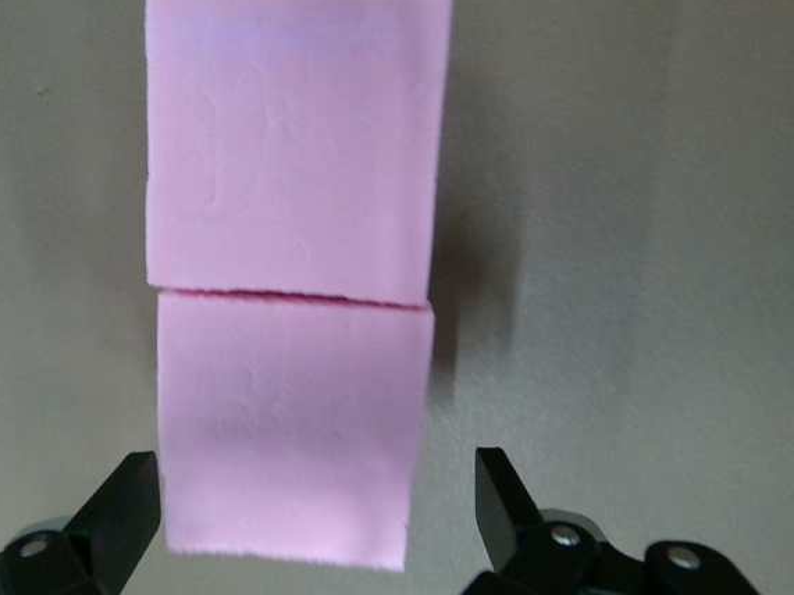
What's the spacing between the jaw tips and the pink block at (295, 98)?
About 109 mm.

